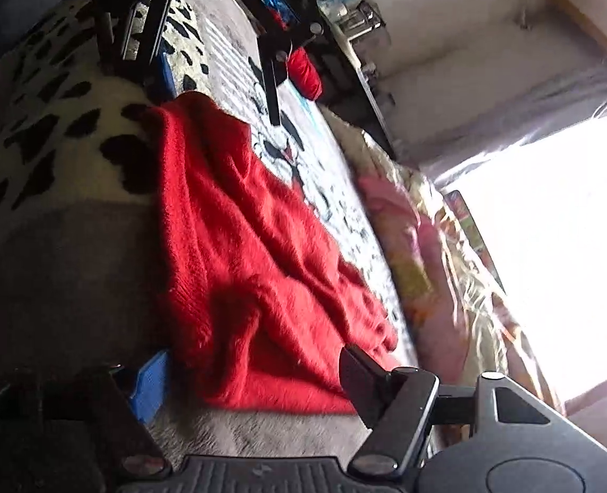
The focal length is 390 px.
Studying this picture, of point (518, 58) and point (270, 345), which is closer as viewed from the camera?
point (270, 345)

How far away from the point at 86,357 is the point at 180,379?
1.52 inches

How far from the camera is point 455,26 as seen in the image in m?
2.16

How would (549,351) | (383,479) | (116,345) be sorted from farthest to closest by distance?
(549,351) > (116,345) > (383,479)

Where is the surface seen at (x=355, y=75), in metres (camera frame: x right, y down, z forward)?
(0.249, -0.770, 1.658)

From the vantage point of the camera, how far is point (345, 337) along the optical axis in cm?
28.7

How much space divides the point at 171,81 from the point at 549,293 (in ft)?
6.71

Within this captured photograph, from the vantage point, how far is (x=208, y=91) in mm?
294

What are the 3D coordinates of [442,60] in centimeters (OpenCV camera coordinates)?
(94.0, -121.7, 229.5)

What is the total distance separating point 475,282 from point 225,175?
105.7cm

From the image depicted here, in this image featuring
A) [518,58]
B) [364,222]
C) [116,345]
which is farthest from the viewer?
[518,58]

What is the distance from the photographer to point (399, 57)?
2303 mm

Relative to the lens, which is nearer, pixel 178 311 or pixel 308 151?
pixel 178 311

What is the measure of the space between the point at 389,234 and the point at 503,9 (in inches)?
86.32

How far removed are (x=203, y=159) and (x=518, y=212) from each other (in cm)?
207.9

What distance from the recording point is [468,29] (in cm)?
219.2

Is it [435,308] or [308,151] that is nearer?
[308,151]

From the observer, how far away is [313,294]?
27.0cm

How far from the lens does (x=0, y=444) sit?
47 millimetres

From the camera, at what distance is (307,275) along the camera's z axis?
0.27 metres

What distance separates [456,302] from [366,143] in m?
0.57

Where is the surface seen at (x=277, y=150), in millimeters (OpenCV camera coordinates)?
(-26, -100, 404)

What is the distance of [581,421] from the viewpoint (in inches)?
55.17
